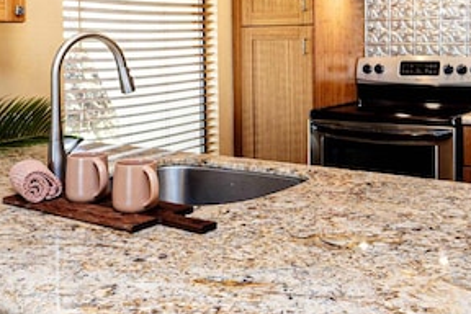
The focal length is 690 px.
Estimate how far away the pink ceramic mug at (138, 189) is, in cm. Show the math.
Opposite edges: (134, 159), (134, 213)
Real size ≈ 11.3 cm
Apparent size = 213 - 159 = 54 px
Distance = focal length · real size / apparent size = 690 · 11.3 / 54 = 144.4 cm
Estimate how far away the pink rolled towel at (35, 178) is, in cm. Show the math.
Opposite edges: (10, 182), (61, 183)
Real size ≈ 11.5 cm
Apparent size = √((61 - 10)² + (183 - 182)²) = 51 px
Distance = focal length · real size / apparent size = 690 · 11.5 / 51 = 155.6 cm
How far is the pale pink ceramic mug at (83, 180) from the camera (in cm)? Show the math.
Opposite edges: (86, 151), (86, 203)
Real size ≈ 11.4 cm
Apparent size = 203 - 151 = 52 px
Distance = focal length · real size / apparent size = 690 · 11.4 / 52 = 151.3 cm
